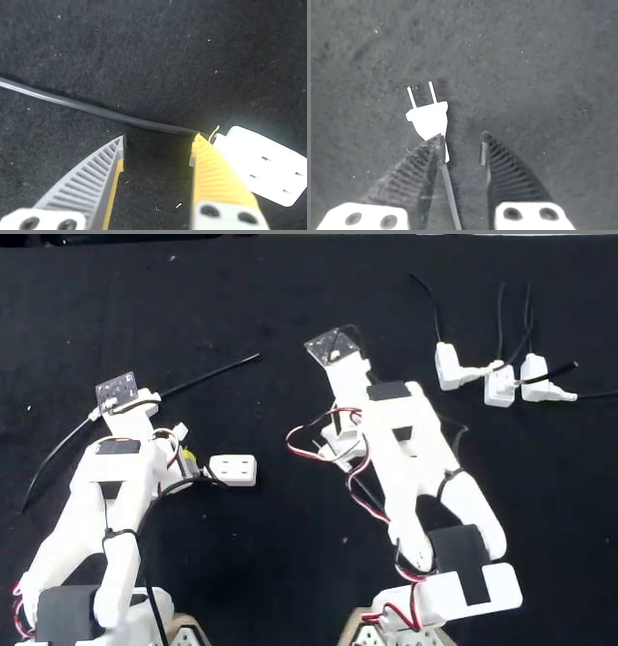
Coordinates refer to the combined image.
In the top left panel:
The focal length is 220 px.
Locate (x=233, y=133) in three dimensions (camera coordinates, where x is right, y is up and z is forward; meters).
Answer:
(0.048, -0.012, 0.124)

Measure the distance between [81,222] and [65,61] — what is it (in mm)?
78

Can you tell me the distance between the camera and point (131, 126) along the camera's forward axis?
4.94 inches

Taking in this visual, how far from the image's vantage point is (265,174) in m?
0.12

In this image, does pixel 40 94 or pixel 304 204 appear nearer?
pixel 40 94

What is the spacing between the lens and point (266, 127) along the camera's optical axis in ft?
0.44

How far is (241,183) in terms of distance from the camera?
0.287 feet

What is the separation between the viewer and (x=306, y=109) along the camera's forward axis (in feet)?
0.44

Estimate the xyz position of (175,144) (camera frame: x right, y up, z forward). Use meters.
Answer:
(0.017, -0.020, 0.131)

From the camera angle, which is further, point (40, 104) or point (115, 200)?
point (115, 200)

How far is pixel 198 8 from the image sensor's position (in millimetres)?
113

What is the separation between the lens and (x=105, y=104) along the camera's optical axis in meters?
0.12

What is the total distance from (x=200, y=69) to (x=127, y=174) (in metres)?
0.07

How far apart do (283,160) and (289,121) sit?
0.103ft

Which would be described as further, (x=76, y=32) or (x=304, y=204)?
(x=304, y=204)

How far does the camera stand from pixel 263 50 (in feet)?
0.40

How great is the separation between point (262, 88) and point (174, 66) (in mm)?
54
